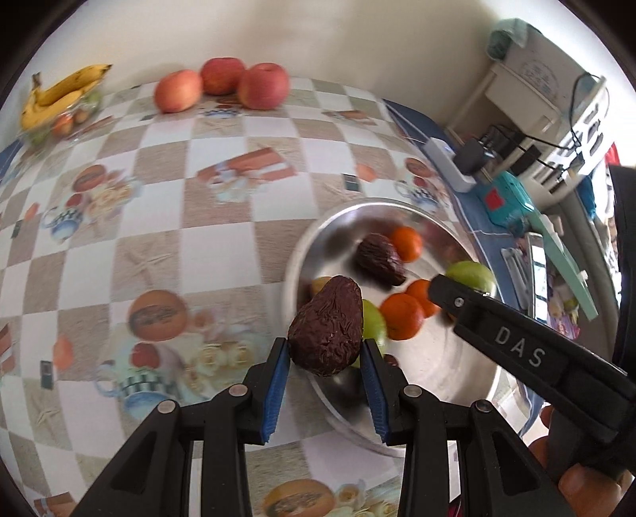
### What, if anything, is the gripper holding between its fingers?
A wrinkled, dark brown fruit

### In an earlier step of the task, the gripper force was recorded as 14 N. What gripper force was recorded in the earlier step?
The recorded gripper force was 14 N.

### What's the range from the camera to the surface at (240,228)? (Unit: mm) A rough figure will do. Write numbers in words.
one hundred ninety-eight millimetres

### how far is it the wrinkled brown fruit at (328,326) to the surface at (217,228)
(Unit: mm) A rough figure will do. Write numbers in words.
one hundred thirty-nine millimetres

### How far is the surface at (219,406) from where the picture was taken? (Unit: mm) A rough figure will do. Write numbers in words.
sixty-five millimetres

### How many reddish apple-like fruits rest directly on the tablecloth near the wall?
There are three reddish apple-like fruits near the wall.

### The wrinkled brown fruit at (328,326): less than 200 millimetres from camera? (yes/no)
yes

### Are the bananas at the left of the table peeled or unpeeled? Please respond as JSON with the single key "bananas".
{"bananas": "unpeeled"}

